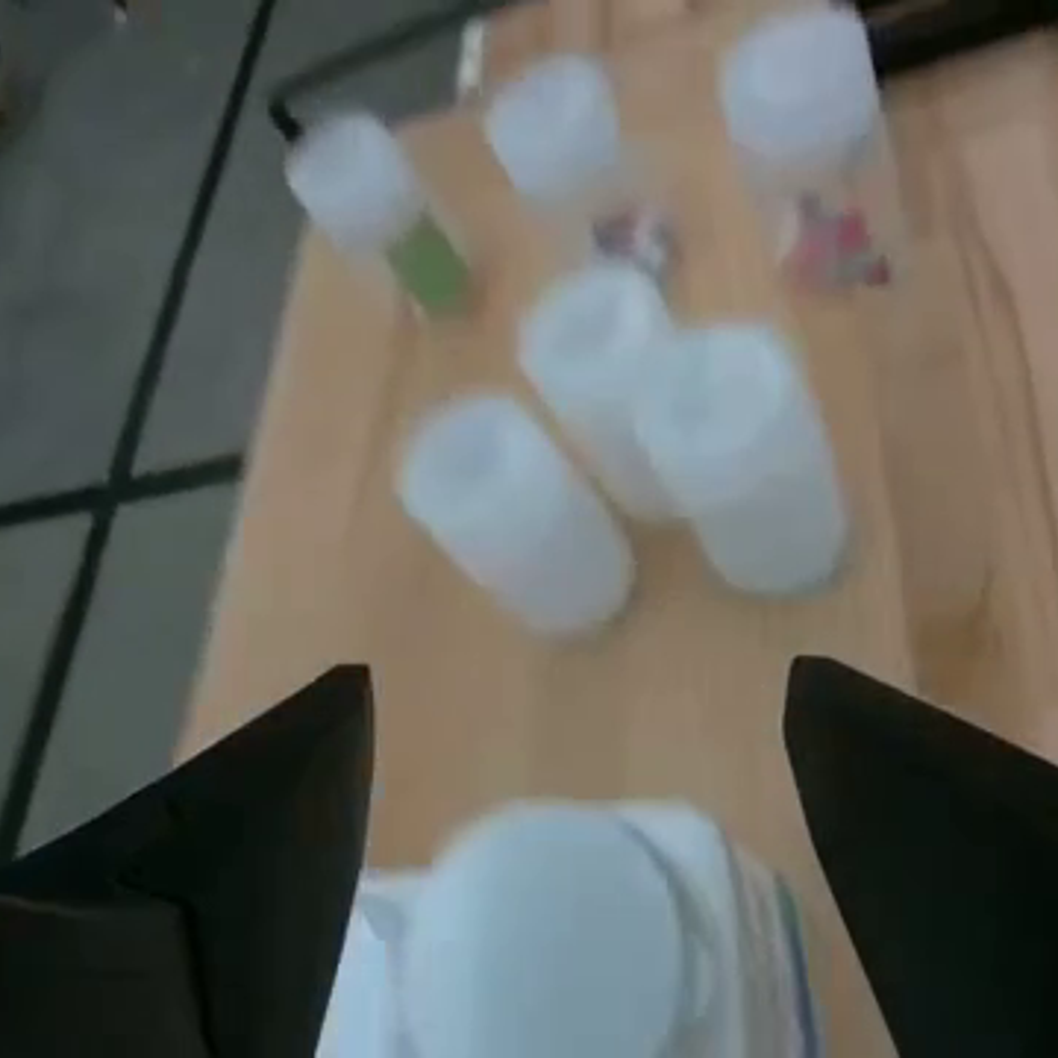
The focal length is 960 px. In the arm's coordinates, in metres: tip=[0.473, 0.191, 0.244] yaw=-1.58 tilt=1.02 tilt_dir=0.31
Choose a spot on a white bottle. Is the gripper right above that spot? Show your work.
White bottle: pixel (730, 427)
Where the gripper would land: (679, 802)
Gap right in the image ≈ 0.016 m
Gap up in the image ≈ 0.068 m
Image right, in the arm's axes = (cos(yaw), sin(yaw)) = (cos(-1.58), sin(-1.58)) = (-0.009, -1.000)
Image up, in the arm's axes = (-sin(yaw), cos(yaw)) = (1.000, -0.009)
Move = gap right × image right + gap up × image up = 0.016 × (-0.009, -1.000) + 0.068 × (1.000, -0.009) = (0.068, -0.017) m
Goal = tip + move = (0.473, 0.191) + (0.068, -0.017) = (0.541, 0.174) m
Distance to move = √(0.068² + (-0.017)²) = 0.070 m
Lined up (within 0.02 m)? 0.070 ≥ 0.02, so no
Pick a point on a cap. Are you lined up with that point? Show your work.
Cap: pixel (351, 171)
Where the gripper would land: (679, 802)
Gap right in the image ≈ -0.072 m
Gap up in the image ≈ 0.191 m
Image right, in the arm's axes = (cos(yaw), sin(yaw)) = (cos(-1.58), sin(-1.58)) = (-0.009, -1.000)
Image up, in the arm's axes = (-sin(yaw), cos(yaw)) = (1.000, -0.009)
Move = gap right × image right + gap up × image up = -0.072 × (-0.009, -1.000) + 0.191 × (1.000, -0.009) = (0.192, 0.070) m
Goal = tip + move = (0.473, 0.191) + (0.192, 0.070) = (0.665, 0.261) m
Distance to move = √(0.192² + 0.070²) = 0.204 m
Lined up (within 0.02 m)? 0.204 ≥ 0.02, so no
